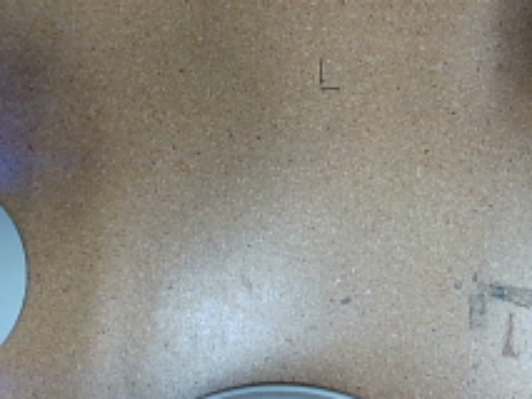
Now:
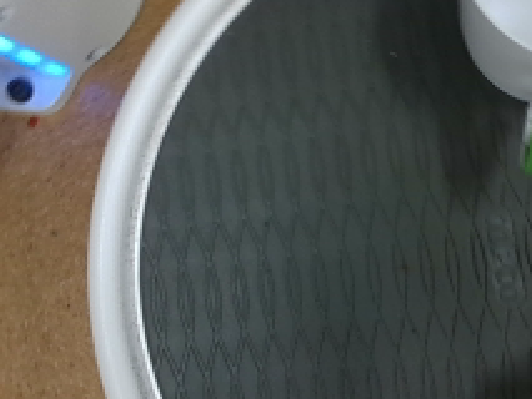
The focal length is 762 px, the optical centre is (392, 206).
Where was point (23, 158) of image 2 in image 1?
out of view
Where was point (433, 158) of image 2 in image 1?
out of view
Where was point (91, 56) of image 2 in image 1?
out of view
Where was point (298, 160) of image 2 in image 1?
out of view
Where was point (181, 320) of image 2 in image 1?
out of view
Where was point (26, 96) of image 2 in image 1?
out of view
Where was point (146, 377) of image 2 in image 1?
out of view
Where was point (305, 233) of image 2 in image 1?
out of view
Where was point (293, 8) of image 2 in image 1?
out of view
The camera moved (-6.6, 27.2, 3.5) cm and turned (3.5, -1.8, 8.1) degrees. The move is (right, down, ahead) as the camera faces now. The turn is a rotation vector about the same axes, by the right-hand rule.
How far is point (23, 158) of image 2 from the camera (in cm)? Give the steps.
Same point in image 1: out of view, so can't triangulate
Depth by eye ≈ 47.6 cm
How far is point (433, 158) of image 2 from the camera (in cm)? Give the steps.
Same point in image 1: out of view, so can't triangulate
Depth by eye ≈ 28.6 cm
